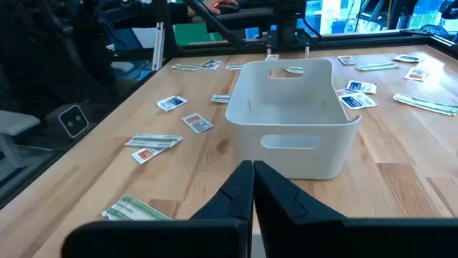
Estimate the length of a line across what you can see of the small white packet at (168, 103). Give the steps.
Actual span ≈ 5.3 cm
Endpoints: (159, 107), (183, 98)
Span in pixels = √((183 − 159)² + (107 − 98)²) = 26 px
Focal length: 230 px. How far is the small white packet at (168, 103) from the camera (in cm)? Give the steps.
Depth = focal length × actual span / span in pixels = 230 × 5.3 / 26 = 46.9 cm
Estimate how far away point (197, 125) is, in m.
0.393
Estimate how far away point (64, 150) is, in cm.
37.6
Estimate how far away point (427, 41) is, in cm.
61.1
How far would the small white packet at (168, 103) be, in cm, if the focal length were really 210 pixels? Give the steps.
Depth = focal length × actual span / span in pixels = 210 × 5.3 / 26 = 42.8 cm
